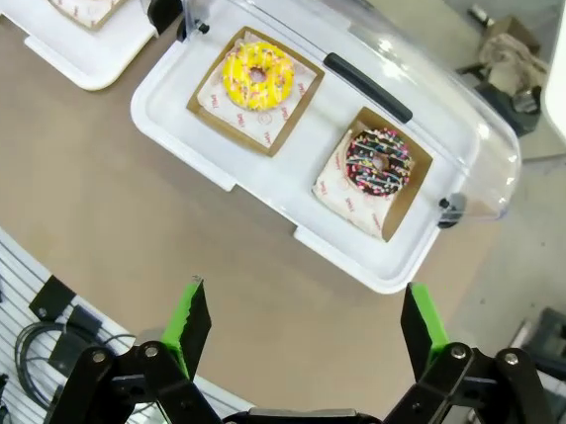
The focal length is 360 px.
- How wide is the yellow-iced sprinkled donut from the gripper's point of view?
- 9.1 cm.
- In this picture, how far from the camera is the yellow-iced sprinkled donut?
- 46.0 cm.
